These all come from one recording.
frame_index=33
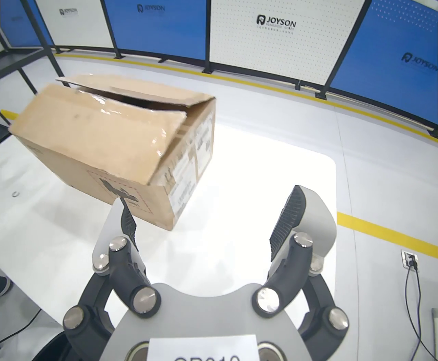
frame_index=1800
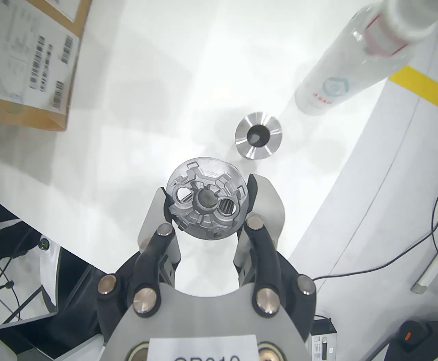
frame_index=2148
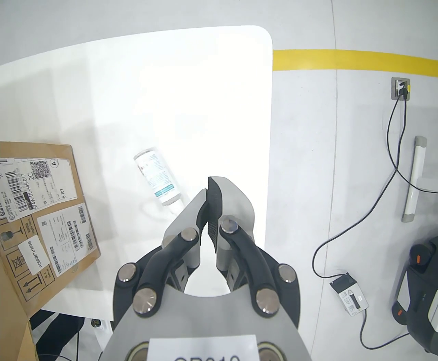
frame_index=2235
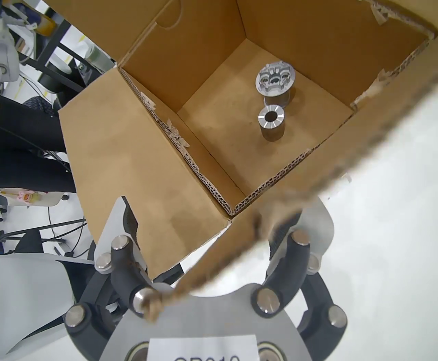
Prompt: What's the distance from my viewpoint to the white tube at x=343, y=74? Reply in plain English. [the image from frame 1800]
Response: 0.10 metres, roughly.

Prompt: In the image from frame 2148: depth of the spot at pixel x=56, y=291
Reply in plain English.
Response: 0.24 metres.

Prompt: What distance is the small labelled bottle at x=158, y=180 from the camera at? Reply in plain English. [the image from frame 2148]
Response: Approximately 0.31 metres.

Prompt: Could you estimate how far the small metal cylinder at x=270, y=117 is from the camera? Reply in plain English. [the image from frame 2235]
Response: About 0.25 metres.

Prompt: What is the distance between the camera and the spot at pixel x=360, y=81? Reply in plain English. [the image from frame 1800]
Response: Approximately 0.09 metres.

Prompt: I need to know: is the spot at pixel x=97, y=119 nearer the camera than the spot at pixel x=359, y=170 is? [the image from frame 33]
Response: yes

